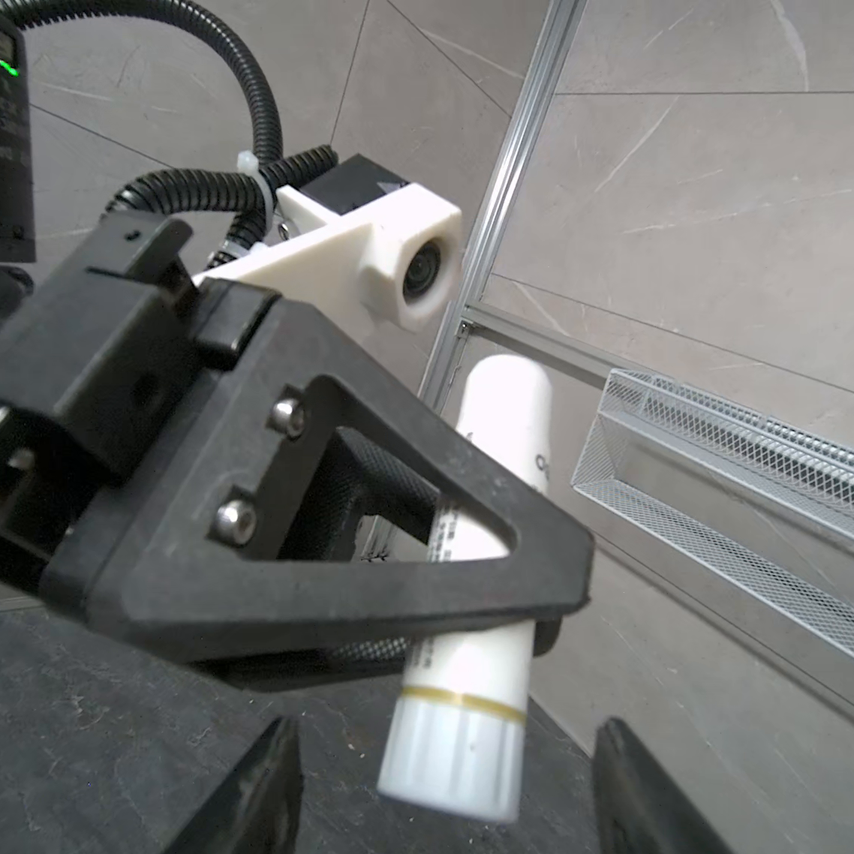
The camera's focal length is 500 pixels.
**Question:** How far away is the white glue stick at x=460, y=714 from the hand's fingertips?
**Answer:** About 1.2 centimeters from the white glue stick at x=460, y=714.

